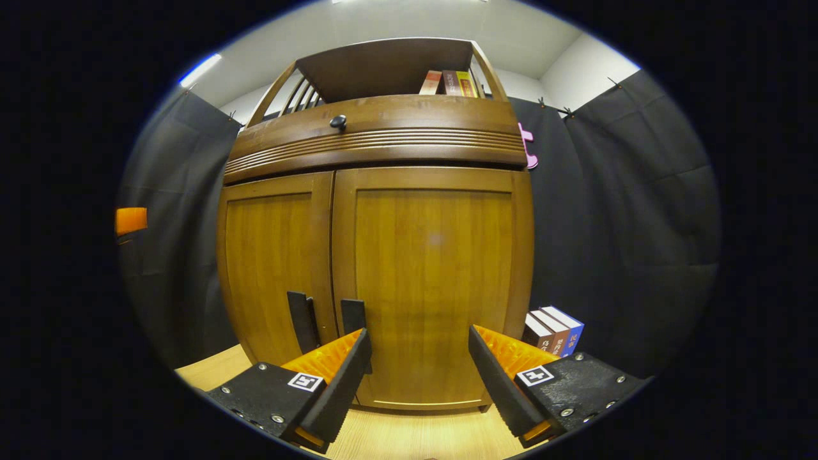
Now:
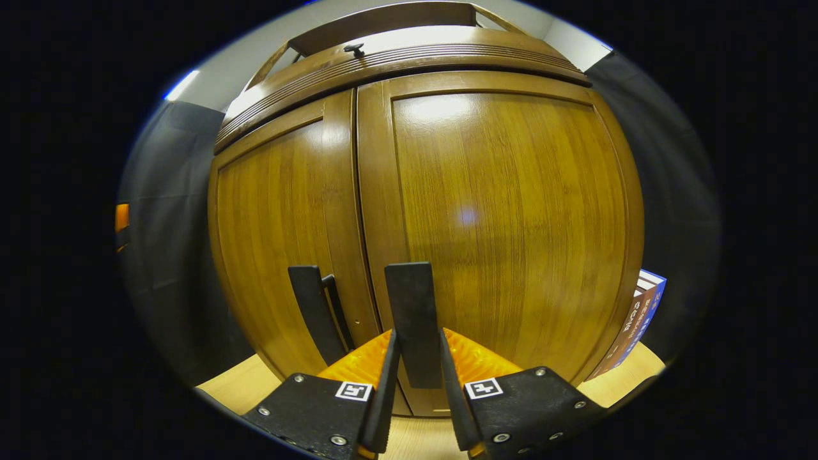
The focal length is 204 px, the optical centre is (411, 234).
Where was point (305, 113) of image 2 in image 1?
[299, 183]
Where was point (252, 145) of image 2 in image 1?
[259, 195]
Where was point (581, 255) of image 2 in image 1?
[467, 307]
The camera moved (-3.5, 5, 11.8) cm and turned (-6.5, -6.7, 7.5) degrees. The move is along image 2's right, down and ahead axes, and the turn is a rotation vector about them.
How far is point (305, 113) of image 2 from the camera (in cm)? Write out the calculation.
Same point in image 1: (299, 183)
Lens distortion: too large to triangulate
Depth ≈ 16.1 cm
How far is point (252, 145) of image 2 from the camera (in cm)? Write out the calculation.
Same point in image 1: (259, 195)
Lens distortion: too large to triangulate
Depth ≈ 17.6 cm
